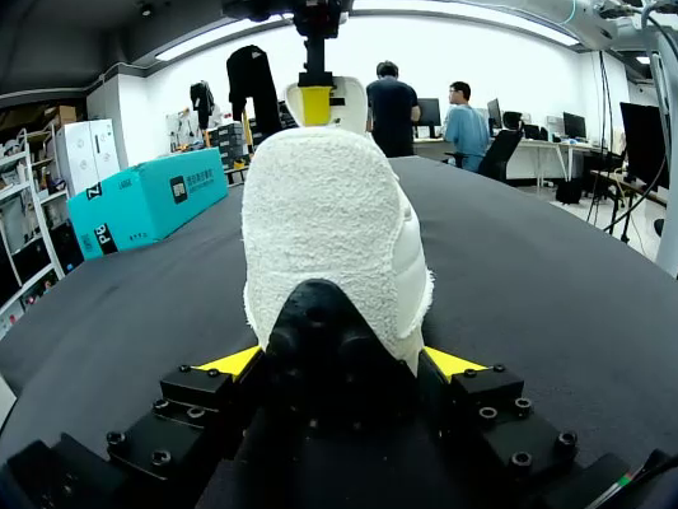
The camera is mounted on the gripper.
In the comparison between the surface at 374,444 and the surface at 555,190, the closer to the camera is the surface at 374,444.
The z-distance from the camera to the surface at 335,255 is 8.1 cm.
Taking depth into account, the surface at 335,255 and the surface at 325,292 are 1.1 cm apart.
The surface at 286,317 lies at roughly 8.1 cm from the camera.
